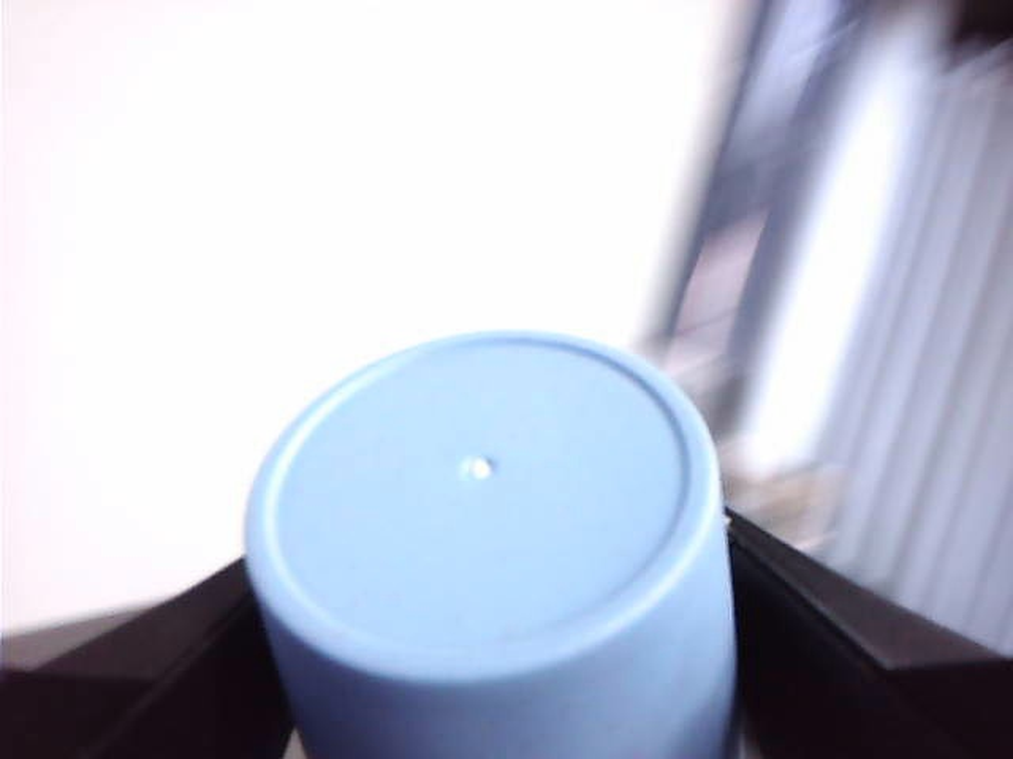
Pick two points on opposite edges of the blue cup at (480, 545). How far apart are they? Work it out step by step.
Real size ~ 5.7 cm
Opposite edges: (246, 545), (725, 545)
Size in pixels = 725 - 246 = 479 px
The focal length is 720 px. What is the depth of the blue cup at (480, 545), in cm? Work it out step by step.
Depth = focal length * real size / size in pixels = 720 * 5.7 / 479 = 8.6 cm
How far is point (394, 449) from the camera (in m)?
0.092
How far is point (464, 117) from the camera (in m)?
0.897
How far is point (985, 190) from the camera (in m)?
1.143
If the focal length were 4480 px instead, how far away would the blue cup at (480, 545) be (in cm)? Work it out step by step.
Depth = focal length * real size / size in pixels = 4480 * 5.7 / 479 = 53.3 cm
